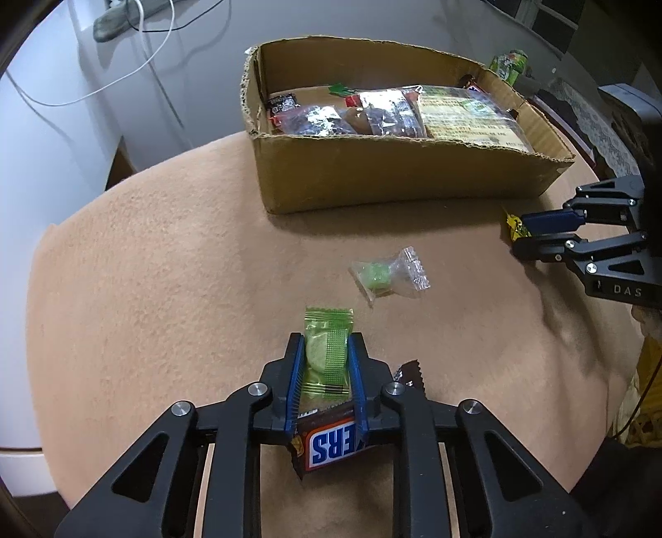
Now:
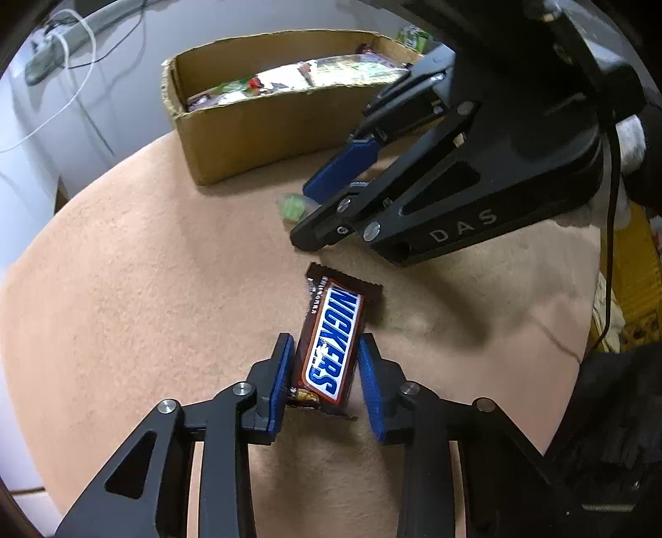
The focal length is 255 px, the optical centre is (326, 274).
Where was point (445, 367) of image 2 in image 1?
hidden
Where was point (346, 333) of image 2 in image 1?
hidden
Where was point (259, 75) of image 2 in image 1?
[358, 93]
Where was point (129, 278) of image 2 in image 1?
[174, 301]
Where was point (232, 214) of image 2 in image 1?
[303, 260]
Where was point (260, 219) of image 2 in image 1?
[333, 275]
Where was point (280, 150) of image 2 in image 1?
[370, 195]
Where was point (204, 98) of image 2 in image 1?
[289, 101]
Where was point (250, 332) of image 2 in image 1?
hidden
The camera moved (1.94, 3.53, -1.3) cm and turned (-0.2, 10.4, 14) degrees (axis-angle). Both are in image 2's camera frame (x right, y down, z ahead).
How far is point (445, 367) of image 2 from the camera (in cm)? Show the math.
Match in image 1: hidden, so can't triangulate
Depth by eye ≈ 12.4 cm
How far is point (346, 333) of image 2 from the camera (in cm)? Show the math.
Match in image 1: hidden, so can't triangulate
Depth by eye ≈ 11.2 cm
